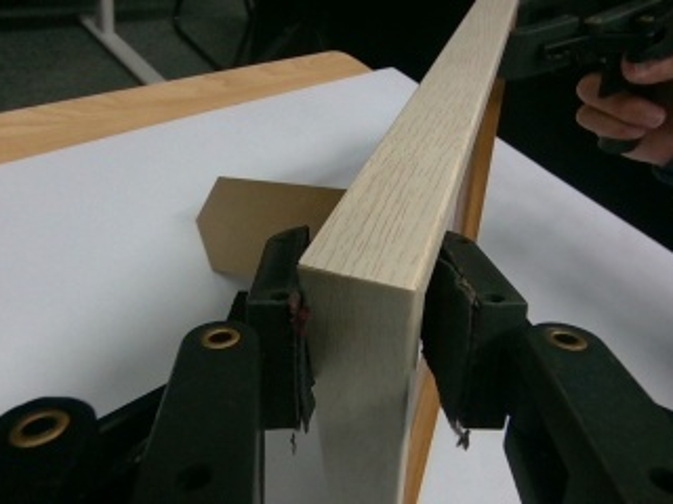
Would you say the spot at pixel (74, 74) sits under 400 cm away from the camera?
Yes

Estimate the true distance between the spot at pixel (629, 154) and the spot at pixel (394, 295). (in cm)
33.0 cm

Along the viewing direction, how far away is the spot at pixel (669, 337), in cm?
40.6 cm

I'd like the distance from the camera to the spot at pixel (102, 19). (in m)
1.586 m

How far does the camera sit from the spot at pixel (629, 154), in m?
0.325 m

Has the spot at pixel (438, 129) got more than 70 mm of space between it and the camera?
Yes

